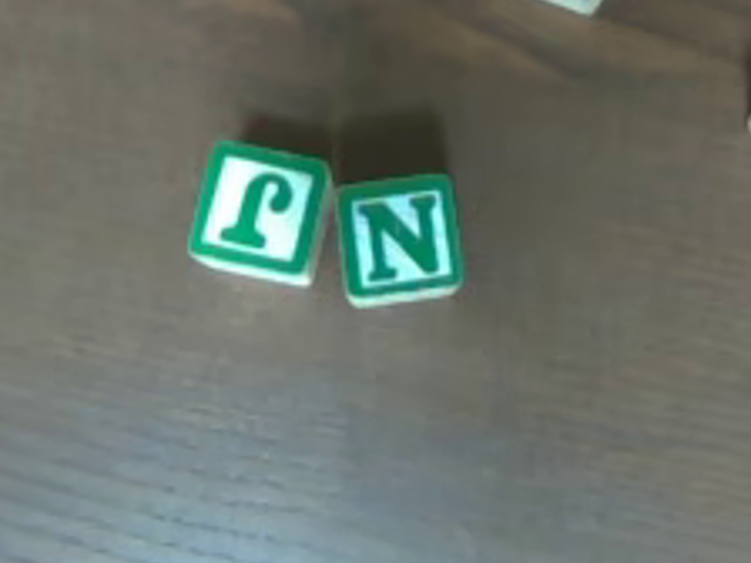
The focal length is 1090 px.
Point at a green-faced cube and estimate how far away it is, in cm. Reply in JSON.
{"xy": [263, 192], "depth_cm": 27.3}
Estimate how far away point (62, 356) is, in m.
0.290
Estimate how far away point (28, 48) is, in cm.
30.6
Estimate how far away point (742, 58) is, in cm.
32.4
